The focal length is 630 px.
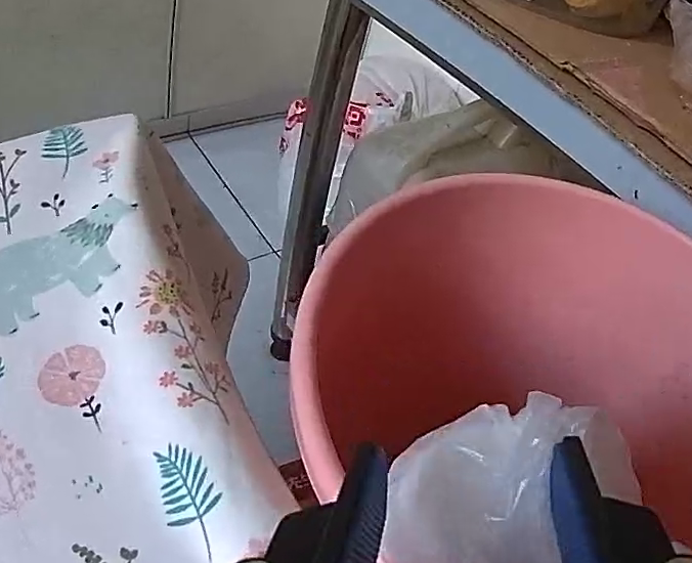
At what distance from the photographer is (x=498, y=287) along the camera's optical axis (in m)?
0.294

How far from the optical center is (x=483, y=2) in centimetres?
36.9

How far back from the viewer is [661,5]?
37.7 cm

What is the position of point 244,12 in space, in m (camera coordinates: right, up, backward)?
(-0.175, 0.420, -0.930)

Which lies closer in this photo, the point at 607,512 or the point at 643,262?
the point at 607,512

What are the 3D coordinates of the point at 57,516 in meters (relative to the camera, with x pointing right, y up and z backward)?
(-0.080, -0.061, -0.150)

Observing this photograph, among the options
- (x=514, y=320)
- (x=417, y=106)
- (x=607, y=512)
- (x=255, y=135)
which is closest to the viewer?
(x=607, y=512)

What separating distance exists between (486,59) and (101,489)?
32.4 centimetres

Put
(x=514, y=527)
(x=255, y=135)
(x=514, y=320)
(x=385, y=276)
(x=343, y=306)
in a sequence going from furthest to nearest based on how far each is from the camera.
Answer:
1. (x=255, y=135)
2. (x=514, y=320)
3. (x=385, y=276)
4. (x=343, y=306)
5. (x=514, y=527)

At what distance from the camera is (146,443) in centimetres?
16.7

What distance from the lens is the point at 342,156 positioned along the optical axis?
595 mm

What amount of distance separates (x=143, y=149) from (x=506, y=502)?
0.194 meters

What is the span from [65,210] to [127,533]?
124mm

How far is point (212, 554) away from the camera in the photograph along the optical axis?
0.486ft

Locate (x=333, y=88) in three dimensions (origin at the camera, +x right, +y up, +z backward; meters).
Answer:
(-0.015, 0.167, -0.534)

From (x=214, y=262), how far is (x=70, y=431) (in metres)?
0.174

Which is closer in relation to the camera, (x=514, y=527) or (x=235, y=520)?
(x=514, y=527)

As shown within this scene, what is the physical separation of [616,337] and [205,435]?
22.6 cm

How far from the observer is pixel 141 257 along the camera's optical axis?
20.4 centimetres

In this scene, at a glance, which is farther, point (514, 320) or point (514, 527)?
point (514, 320)

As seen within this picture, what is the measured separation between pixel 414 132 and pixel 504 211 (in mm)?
254

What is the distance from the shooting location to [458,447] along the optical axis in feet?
0.461

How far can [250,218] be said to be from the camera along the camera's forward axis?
0.965 meters
